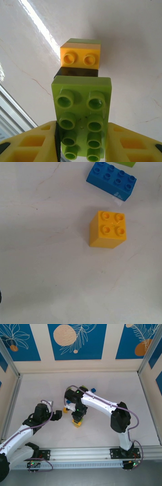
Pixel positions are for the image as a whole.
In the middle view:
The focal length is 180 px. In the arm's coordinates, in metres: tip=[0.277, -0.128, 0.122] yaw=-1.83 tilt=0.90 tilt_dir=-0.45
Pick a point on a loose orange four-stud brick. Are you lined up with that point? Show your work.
Loose orange four-stud brick: at (107, 229)
Going straight down, the gripper lands at: (60, 297)
Offset right in the picture ≈ 0.045 m
Offset up in the picture ≈ 0.066 m
Picture right, in the arm's axes = (cos(yaw), sin(yaw)) = (cos(-1.83), sin(-1.83)) = (-0.256, -0.967)
Picture up, in the arm's axes = (-sin(yaw), cos(yaw)) = (0.967, -0.256)
Move = offset right · picture right + offset up · picture up = 0.045 · (-0.256, -0.967) + 0.066 · (0.967, -0.256) = (0.052, -0.060) m
Target = tip + move = (0.277, -0.128) + (0.052, -0.060) = (0.329, -0.188) m
Distance to move = √(0.052² + (-0.060)²) = 0.079 m
Lined up (within 0.02 m)? 0.079 ≥ 0.02, so no
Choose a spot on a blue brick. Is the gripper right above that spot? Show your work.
Blue brick: at (112, 179)
Going straight down, the gripper lands at: (60, 297)
Offset right in the picture ≈ 0.063 m
Offset up in the picture ≈ 0.148 m
Picture right, in the arm's axes = (cos(yaw), sin(yaw)) = (cos(-1.83), sin(-1.83)) = (-0.256, -0.967)
Picture up, in the arm's axes = (-sin(yaw), cos(yaw)) = (0.967, -0.256)
Move = offset right · picture right + offset up · picture up = 0.063 · (-0.256, -0.967) + 0.148 · (0.967, -0.256) = (0.127, -0.099) m
Target = tip + move = (0.277, -0.128) + (0.127, -0.099) = (0.404, -0.227) m
Distance to move = √(0.127² + (-0.099)²) = 0.161 m
Lined up (within 0.02 m)? 0.161 ≥ 0.02, so no
